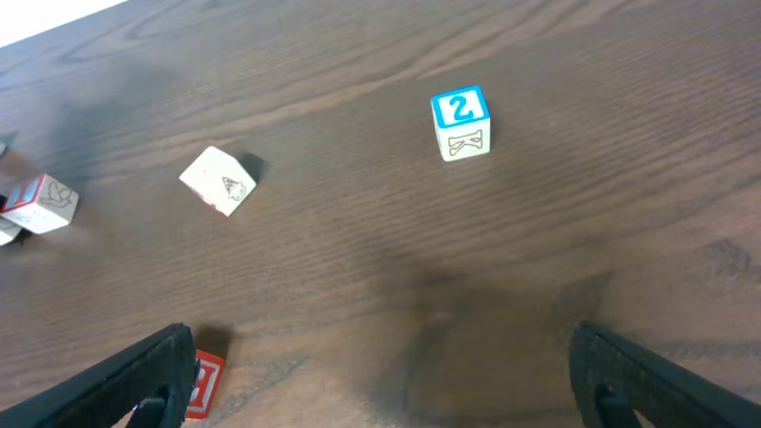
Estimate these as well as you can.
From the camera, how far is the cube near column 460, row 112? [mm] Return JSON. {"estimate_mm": 222}
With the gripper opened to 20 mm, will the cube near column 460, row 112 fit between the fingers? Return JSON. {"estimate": false}
